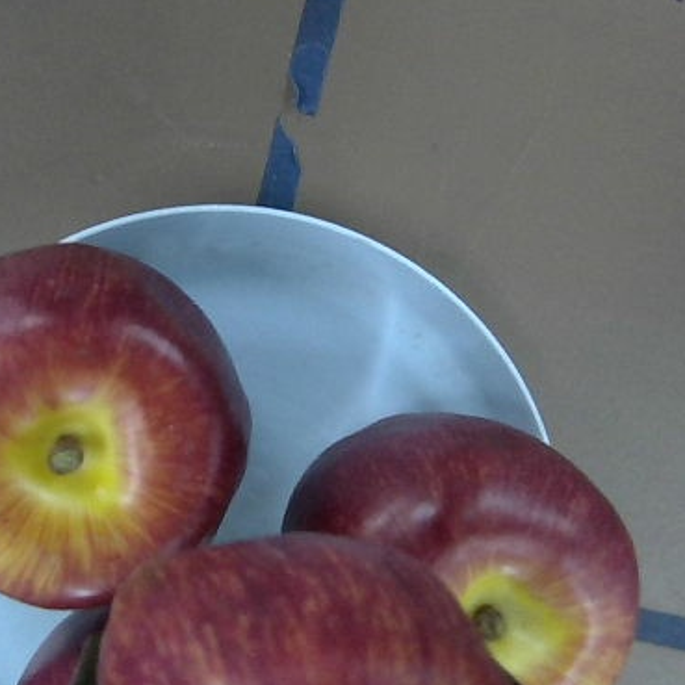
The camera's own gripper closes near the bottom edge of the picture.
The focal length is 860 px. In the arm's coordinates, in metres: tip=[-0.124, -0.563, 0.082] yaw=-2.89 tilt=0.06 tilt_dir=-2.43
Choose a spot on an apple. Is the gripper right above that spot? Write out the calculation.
Apple: at (310, 672)
Going straight down, the gripper lands at: (249, 551)
Offset right in the image ≈ -0.003 m
Offset up in the image ≈ 0.025 m (measured in the arm's xy plane; from this camera angle, the point appears below the landing spot)
Image right, in the arm's axes = (cos(yaw), sin(yaw)) = (cos(-2.89), sin(-2.89)) = (-0.969, -0.249)
Image up, in the arm's axes = (-sin(yaw), cos(yaw)) = (0.249, -0.969)
Move = offset right × image right + offset up × image up = -0.003 × (-0.969, -0.249) + 0.025 × (0.249, -0.969) = (0.009, -0.023) m
New position = tip + move = (-0.124, -0.563) + (0.009, -0.023) = (-0.115, -0.586) m
Distance to move = √(0.009² + (-0.023)²) = 0.025 m
Lined up (within 0.02 m)? 0.025 ≥ 0.02, so no
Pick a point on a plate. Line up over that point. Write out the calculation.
Plate: at (366, 299)
Going straight down, the gripper lands at: (249, 551)
Offset right in the image ≈ 0.031 m
Offset up in the image ≈ 0.072 m
Image right, in the arm's axes = (cos(yaw), sin(yaw)) = (cos(-2.89), sin(-2.89)) = (-0.969, -0.249)
Image up, in the arm's axes = (-sin(yaw), cos(yaw)) = (0.249, -0.969)
Move = offset right × image right + offset up × image up = 0.031 × (-0.969, -0.249) + 0.072 × (0.249, -0.969) = (-0.012, -0.077) m
New position = tip + move = (-0.124, -0.563) + (-0.012, -0.077) = (-0.136, -0.640) m
Distance to move = √((-0.012)² + (-0.077)²) = 0.078 m
Already lined up (within 0.02 m)? 0.078 ≥ 0.02, so no
